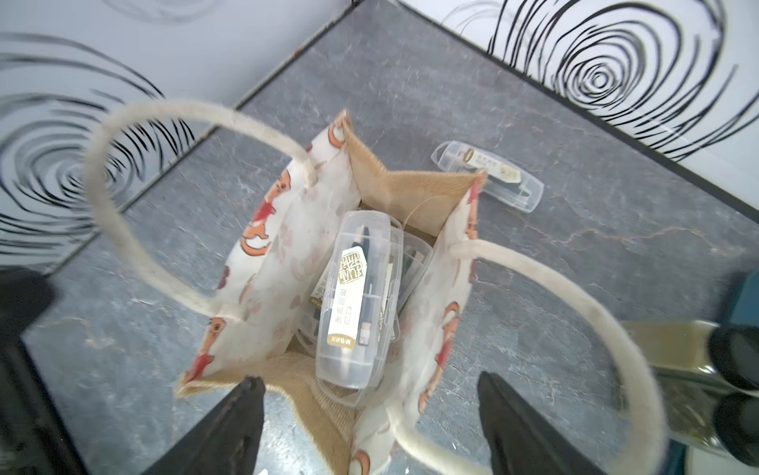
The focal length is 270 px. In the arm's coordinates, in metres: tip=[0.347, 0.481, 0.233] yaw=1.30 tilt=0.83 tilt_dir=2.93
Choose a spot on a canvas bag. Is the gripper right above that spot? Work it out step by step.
Canvas bag: at (287, 230)
Spot straight below the gripper: (381, 364)
Error right in the image: about -0.082 m
Error up in the image: about 0.100 m
Image right, in the arm's axes = (cos(yaw), sin(yaw)) = (cos(1.30), sin(1.30)) = (0.267, 0.964)
Image up, in the arm's axes = (-sin(yaw), cos(yaw)) = (-0.964, 0.267)
Move = error right * image right + error up * image up = -0.082 * (0.267, 0.964) + 0.100 * (-0.964, 0.267) = (-0.118, -0.052) m
Goal = tip + move = (0.347, 0.481) + (-0.118, -0.052) = (0.229, 0.429) m
Distance to move = sqrt((-0.118)^2 + (-0.052)^2) = 0.129 m
Lined up (within 0.02 m)? 0.129 >= 0.02, so no
